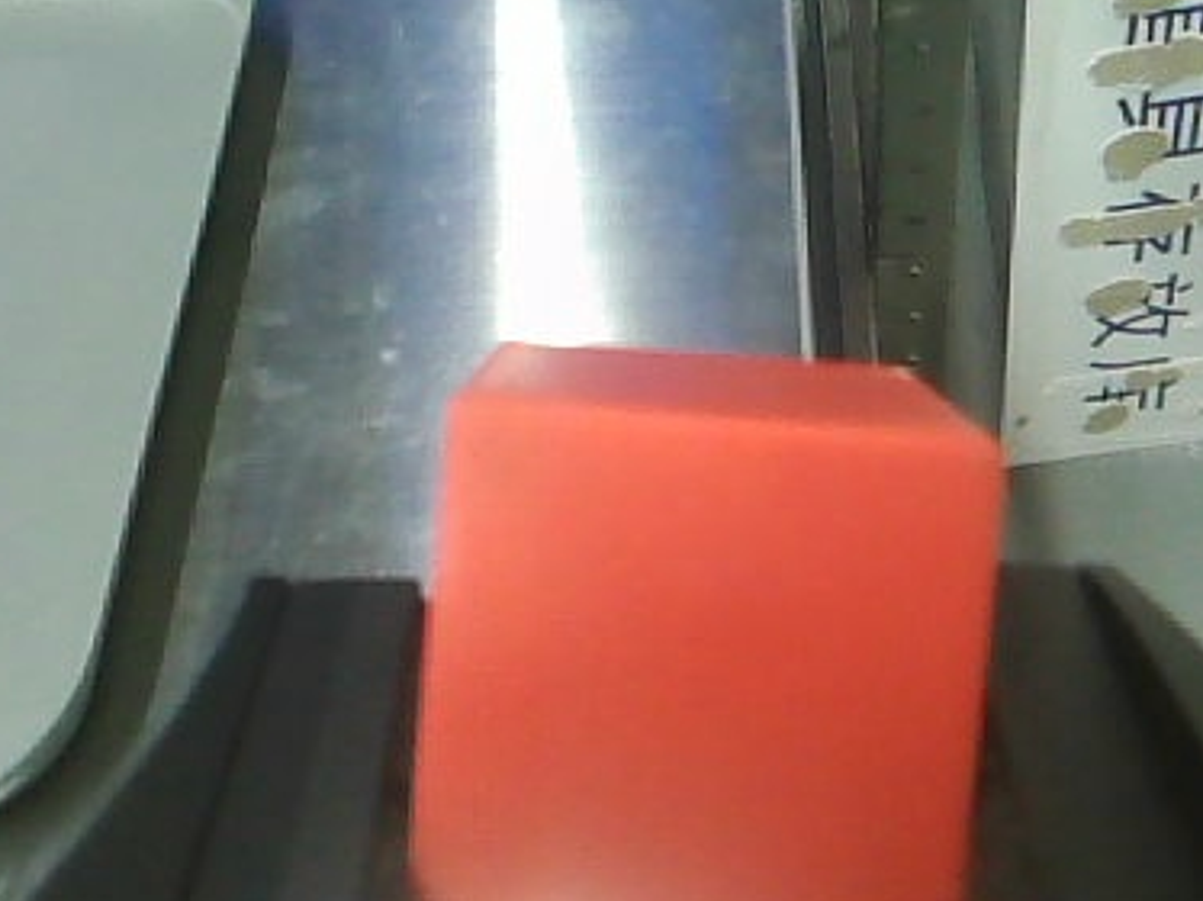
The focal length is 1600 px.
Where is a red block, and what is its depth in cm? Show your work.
Pixel: (709, 629)
Edges: (426, 637), (984, 685)
Size in the image = √((984 - 426)² + (685 - 637)²) = 560 px
Real size ≈ 3.3 cm
Distance = focal length · real size / size in the image = 1600 · 3.3 / 560 = 9.4 cm
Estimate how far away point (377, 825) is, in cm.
8.8
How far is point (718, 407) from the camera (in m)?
0.096
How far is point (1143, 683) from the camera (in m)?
0.097
